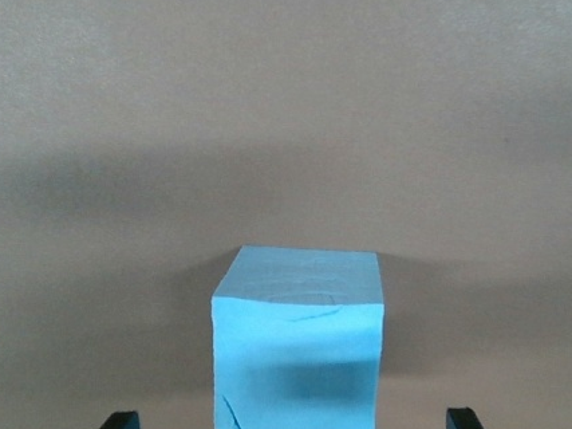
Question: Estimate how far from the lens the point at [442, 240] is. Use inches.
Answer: 8.9 in

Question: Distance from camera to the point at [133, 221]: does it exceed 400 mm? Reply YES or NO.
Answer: NO

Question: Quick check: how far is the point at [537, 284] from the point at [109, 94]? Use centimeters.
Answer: 20.4 cm

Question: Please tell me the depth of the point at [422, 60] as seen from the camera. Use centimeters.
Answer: 20.8 cm

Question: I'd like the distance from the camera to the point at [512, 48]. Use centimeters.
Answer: 20.4 cm

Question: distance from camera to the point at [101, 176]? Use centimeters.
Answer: 23.1 cm

